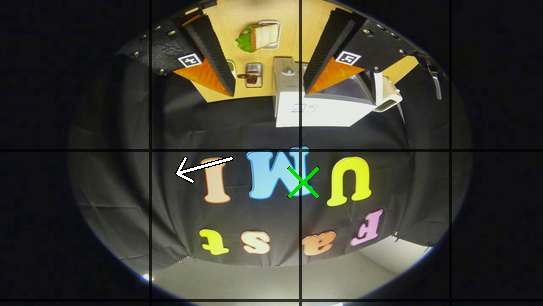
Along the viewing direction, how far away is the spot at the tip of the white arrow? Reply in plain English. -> I'd estimate 72.3cm.
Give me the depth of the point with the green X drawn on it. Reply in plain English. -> Around 71.2cm.
